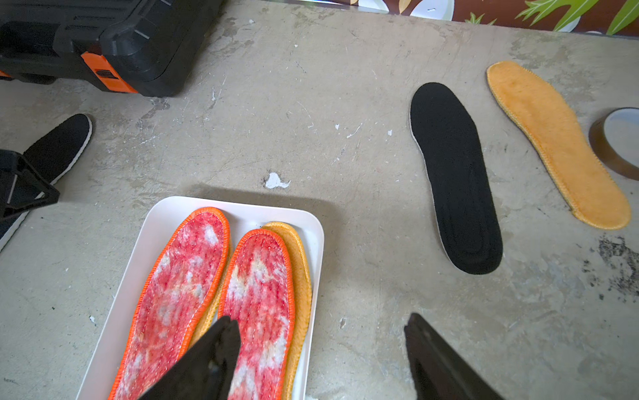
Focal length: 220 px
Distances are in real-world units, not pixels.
Tell me the distance between pixel (504, 23) and pixel (212, 346). Answer: about 55.9 cm
Any idea how far pixel (278, 265) is from pixel (282, 93)? Answer: about 23.4 cm
closer one? pixel (263, 224) / pixel (504, 23) Answer: pixel (263, 224)
How far is pixel (282, 93) from where the picture was taken? Answer: about 33.3 cm
